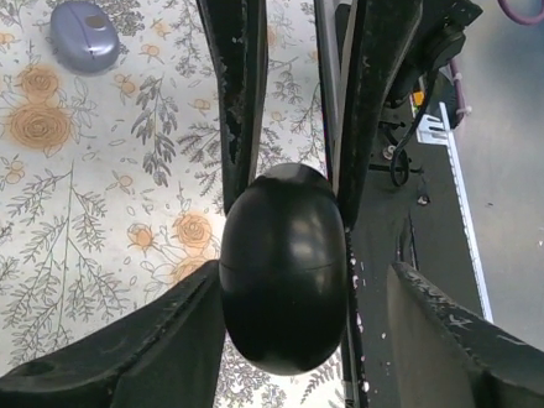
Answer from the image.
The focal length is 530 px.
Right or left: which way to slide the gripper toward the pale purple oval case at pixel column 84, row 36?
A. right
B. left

B

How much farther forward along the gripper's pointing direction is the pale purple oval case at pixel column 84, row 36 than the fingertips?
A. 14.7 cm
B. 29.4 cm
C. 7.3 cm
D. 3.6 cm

B

